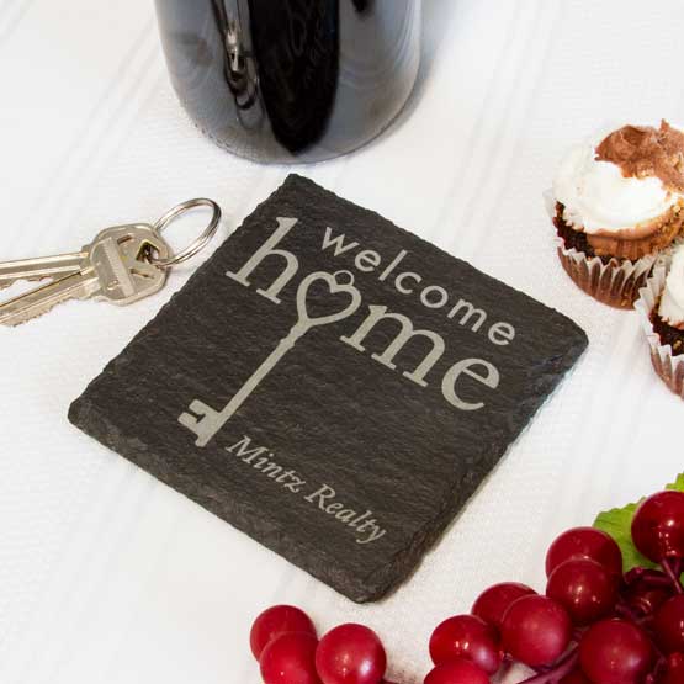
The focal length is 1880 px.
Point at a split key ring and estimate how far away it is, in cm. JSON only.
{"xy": [195, 243], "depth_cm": 54.5}
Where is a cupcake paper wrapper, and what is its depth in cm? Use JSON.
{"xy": [600, 272], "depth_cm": 52.5}
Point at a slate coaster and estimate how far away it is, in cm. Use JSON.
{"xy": [332, 386], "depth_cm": 51.4}
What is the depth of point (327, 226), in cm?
54.2
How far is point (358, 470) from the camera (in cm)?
50.0
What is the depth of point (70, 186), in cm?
56.8
